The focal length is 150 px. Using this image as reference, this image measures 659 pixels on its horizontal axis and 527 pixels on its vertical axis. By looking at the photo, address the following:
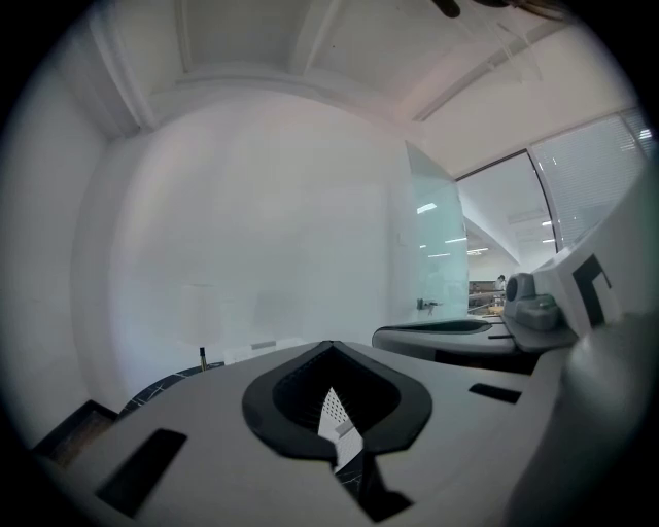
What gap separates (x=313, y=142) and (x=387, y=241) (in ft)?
2.739

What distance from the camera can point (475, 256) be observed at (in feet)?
8.020

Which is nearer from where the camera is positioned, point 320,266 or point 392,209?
point 320,266

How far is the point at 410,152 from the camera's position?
1086mm

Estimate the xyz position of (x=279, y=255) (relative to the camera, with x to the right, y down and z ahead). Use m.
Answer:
(-0.253, -0.045, 0.760)

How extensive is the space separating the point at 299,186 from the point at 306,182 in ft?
0.175

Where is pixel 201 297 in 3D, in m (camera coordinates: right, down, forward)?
(-0.384, 0.100, 0.382)

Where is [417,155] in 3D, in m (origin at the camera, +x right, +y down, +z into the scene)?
(0.789, -0.981, 1.122)

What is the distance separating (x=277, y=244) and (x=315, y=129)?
0.874 metres

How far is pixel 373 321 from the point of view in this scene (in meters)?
0.936

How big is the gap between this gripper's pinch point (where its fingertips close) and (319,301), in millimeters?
727

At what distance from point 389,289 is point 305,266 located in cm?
58.5

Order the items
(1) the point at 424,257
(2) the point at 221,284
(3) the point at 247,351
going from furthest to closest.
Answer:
(1) the point at 424,257 → (2) the point at 221,284 → (3) the point at 247,351

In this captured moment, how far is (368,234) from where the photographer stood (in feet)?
3.156

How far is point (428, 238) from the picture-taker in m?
1.085

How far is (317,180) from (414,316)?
3.743ft

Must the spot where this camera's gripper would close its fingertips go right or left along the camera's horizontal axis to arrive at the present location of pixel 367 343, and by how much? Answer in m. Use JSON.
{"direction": "right", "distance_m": 0.228}

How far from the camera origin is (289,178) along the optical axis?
802 millimetres

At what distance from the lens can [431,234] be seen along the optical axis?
1.100 meters

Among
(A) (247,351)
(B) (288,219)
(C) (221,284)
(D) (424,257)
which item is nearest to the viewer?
(A) (247,351)

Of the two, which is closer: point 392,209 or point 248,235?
point 248,235

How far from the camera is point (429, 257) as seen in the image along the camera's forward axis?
106.8 cm

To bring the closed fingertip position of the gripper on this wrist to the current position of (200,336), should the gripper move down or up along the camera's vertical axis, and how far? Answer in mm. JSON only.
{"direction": "down", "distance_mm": 157}

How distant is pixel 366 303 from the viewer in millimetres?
924

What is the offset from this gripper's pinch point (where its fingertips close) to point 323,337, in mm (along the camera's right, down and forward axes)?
(-41, 348, 704)

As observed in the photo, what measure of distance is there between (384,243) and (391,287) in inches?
11.95
